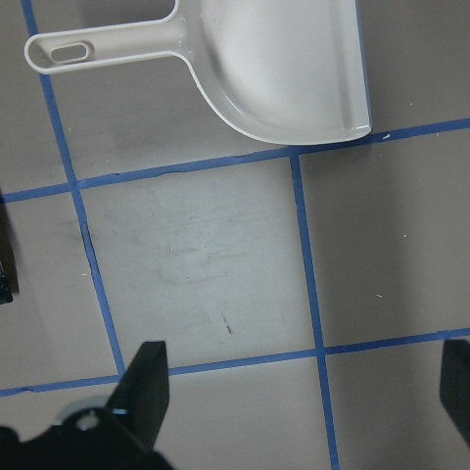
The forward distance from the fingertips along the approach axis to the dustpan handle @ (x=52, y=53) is 24.4 centimetres.
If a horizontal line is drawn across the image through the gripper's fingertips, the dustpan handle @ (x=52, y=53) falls above it.
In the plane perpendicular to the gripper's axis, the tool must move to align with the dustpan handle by 19.7 centimetres left and 13.9 centimetres up.
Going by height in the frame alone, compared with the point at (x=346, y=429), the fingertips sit higher.
